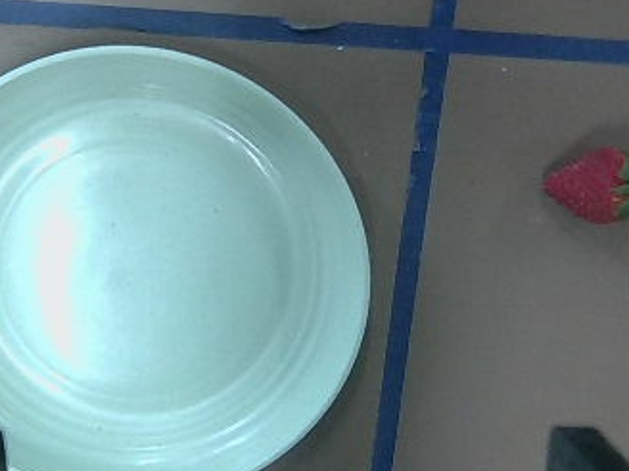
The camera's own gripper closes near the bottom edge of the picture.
**Relative to the hand, does the round pale mint-green plate at pixel (x=129, y=265) fall on the left or right?**
left

